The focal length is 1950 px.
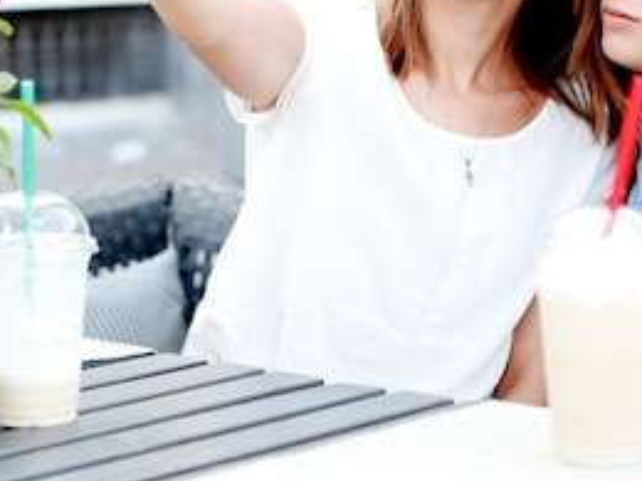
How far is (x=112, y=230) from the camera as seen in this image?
3.29 m

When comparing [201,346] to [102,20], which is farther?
[102,20]

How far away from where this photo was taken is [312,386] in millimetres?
1918

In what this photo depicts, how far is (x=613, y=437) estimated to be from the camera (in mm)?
1557

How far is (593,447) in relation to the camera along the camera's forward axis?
1.56 meters

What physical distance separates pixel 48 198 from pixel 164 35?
32.2 feet

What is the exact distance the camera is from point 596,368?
153 centimetres

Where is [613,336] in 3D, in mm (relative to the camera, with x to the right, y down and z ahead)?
(228, 75, 1523)

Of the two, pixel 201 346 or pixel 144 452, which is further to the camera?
pixel 201 346

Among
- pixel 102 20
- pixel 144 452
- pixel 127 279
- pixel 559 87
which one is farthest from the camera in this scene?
pixel 102 20

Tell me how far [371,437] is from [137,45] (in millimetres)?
10260

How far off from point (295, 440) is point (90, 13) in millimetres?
10202

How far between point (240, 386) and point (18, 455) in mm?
321

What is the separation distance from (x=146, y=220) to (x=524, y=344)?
1.12 meters

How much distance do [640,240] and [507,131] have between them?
0.93 metres

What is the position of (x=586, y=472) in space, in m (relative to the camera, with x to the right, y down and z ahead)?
(0.21, 0.18, 1.56)

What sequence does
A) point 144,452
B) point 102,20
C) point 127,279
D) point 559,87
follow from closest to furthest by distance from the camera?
point 144,452
point 559,87
point 127,279
point 102,20

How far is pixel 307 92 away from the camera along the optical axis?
245cm

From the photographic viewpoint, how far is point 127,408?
1.85 m

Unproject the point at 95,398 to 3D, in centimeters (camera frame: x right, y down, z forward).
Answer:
(-22, 15, 190)

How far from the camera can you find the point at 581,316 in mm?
1523

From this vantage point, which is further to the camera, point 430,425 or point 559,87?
point 559,87

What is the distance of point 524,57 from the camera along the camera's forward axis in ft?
8.35
